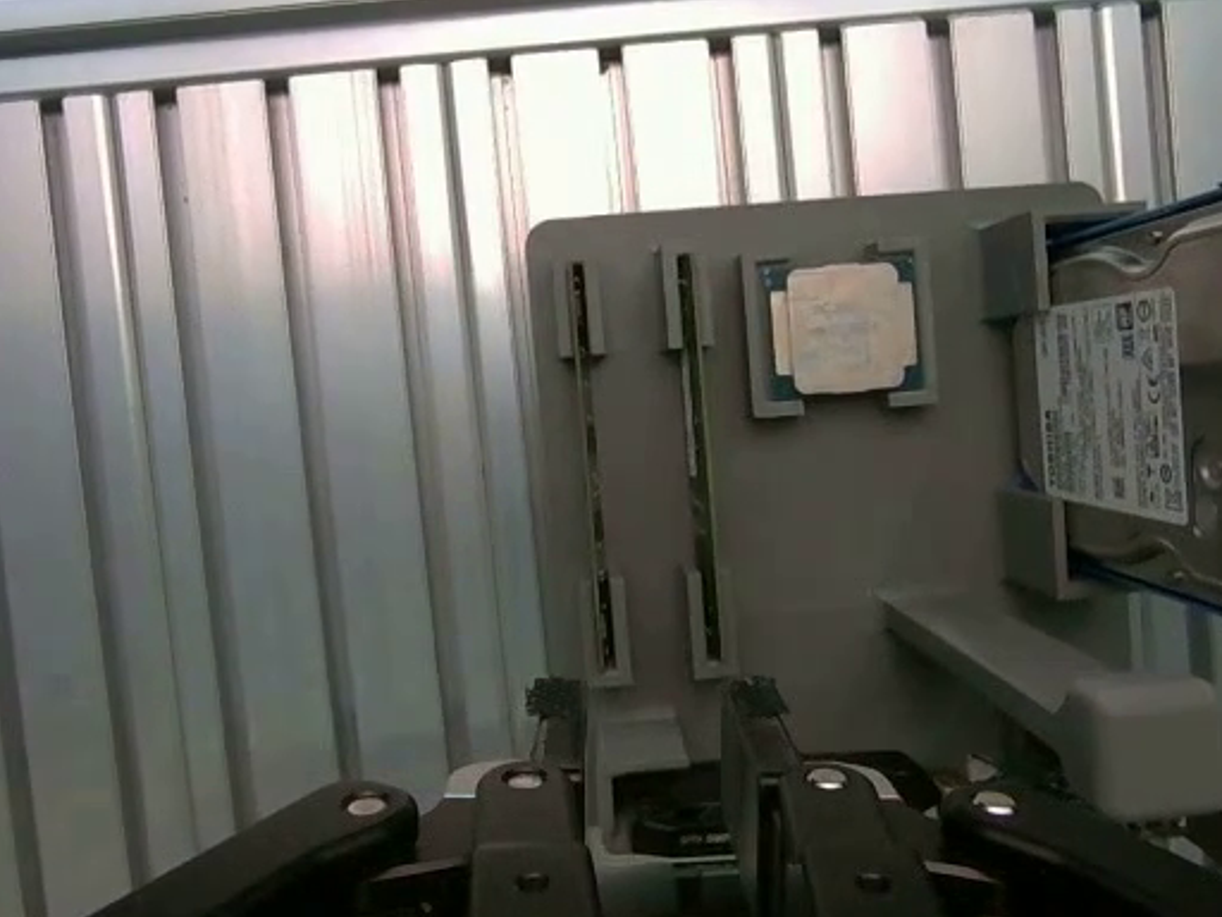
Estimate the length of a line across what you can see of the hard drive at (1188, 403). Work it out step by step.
Physical span ≈ 10.0 cm
Opposite edges: (1183, 207), (1194, 596)
Span in pixels = √((1194 - 1183)² + (596 - 207)²) = 389 px
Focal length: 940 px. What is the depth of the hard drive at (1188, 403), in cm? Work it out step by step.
Depth = focal length × physical span / span in pixels = 940 × 10.0 / 389 = 24.2 cm
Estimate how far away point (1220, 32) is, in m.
0.344
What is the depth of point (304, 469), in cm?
33.7
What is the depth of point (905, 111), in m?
0.340
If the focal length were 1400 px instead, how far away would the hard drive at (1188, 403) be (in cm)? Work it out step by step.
Depth = focal length × physical span / span in pixels = 1400 × 10.0 / 389 = 36.0 cm
